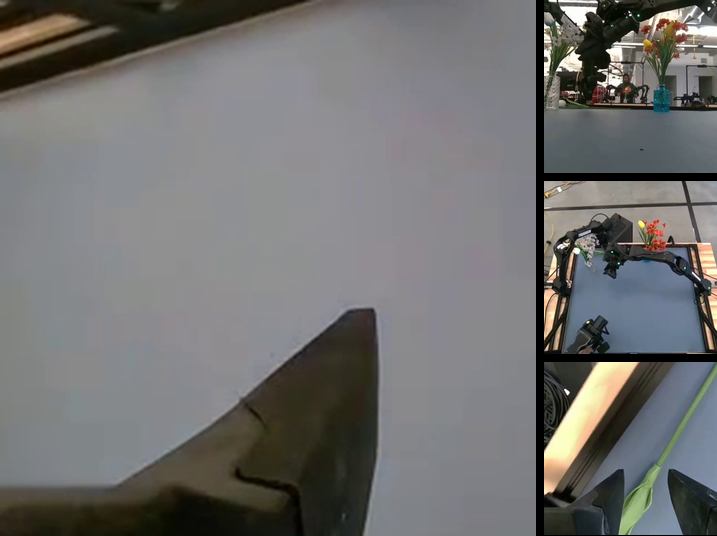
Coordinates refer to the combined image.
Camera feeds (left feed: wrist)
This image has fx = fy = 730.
Operator: Is the surface at 185,102 set back farther from the camera than the surface at 210,370? (yes/no)
Robot: yes
Operator: Along the viewing direction, how far away is the surface at 519,120? No need to be exact.
Robot: about 29 centimetres
Operator: Tell me the distance from the viewpoint to the surface at 237,303. No need to be exact.
Robot: about 34 centimetres
Operator: Please determine whether the surface at 487,334 is closer to the camera than the surface at 291,93. (yes/no)
Robot: yes
